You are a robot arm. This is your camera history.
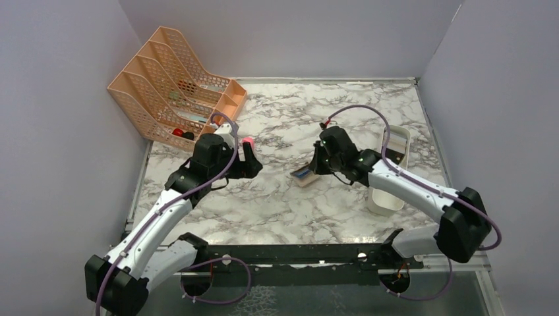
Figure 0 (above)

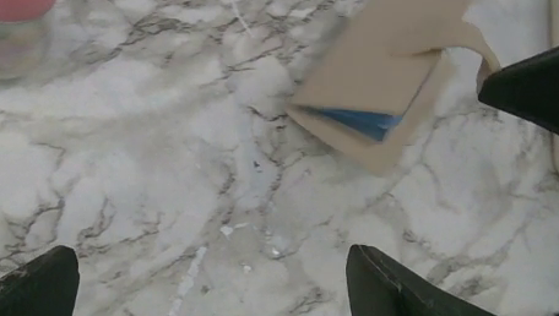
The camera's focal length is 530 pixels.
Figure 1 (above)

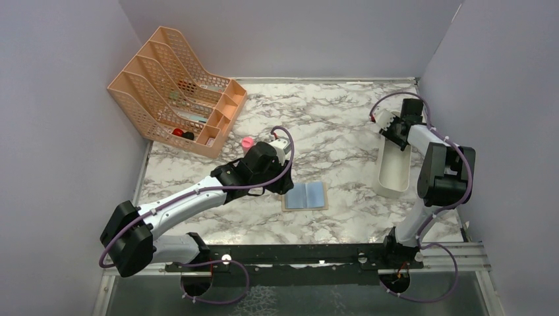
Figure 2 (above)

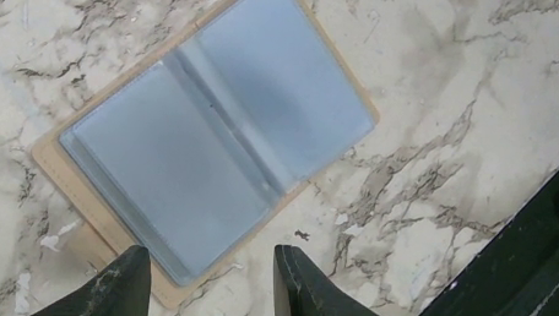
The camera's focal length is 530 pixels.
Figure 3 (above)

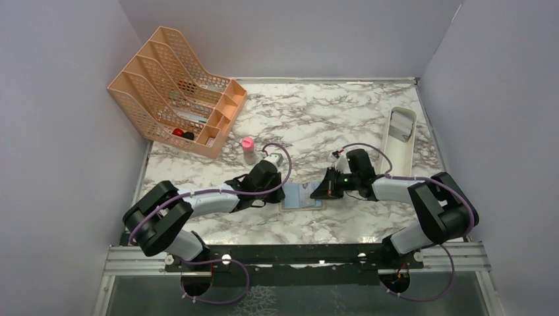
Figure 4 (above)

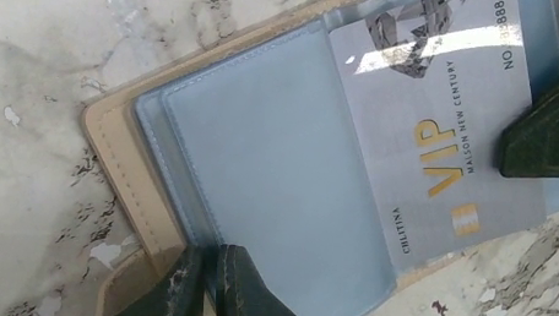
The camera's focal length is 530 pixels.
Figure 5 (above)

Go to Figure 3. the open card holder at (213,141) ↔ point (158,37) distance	5.7 cm
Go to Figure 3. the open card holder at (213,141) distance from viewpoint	26.1 cm
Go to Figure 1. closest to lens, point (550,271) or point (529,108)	point (529,108)
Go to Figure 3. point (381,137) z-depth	31.6 cm
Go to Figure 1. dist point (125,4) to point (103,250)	14.2 cm
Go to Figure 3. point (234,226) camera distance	27.3 cm
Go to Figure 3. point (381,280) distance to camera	31.8 cm
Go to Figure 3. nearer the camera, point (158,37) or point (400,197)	point (158,37)
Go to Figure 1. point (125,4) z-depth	30.6 cm
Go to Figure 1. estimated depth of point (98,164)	29.1 cm
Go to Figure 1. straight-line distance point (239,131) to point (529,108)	16.2 cm
